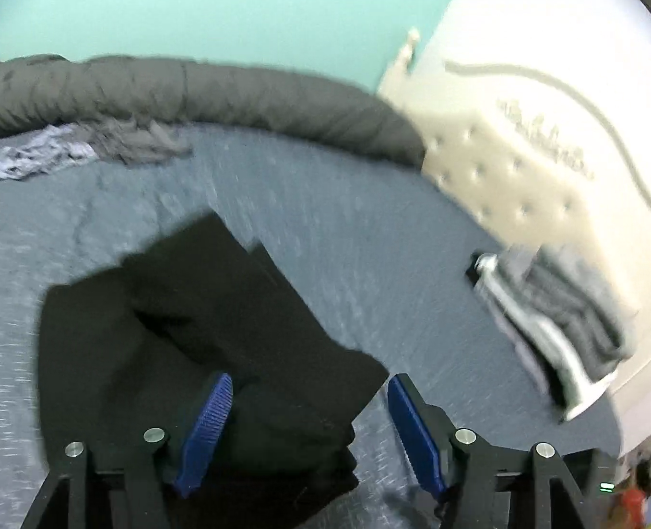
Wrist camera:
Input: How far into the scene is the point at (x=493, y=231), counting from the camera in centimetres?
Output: 84.4
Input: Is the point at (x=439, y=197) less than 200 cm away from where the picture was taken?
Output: yes
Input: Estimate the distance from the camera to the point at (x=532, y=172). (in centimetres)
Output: 70.6
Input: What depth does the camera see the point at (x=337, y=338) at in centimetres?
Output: 33.7
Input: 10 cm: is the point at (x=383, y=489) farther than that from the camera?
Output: yes
